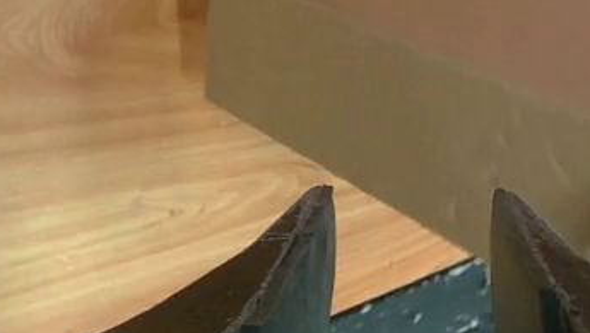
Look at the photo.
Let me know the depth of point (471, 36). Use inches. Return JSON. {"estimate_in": 10.0}
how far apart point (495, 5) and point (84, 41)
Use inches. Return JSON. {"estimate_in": 6.8}
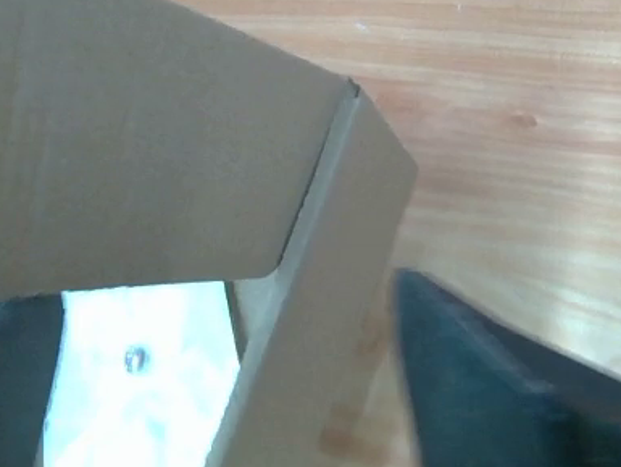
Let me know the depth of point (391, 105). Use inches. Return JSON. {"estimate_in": 11.5}
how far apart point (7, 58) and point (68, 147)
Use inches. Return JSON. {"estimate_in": 0.7}
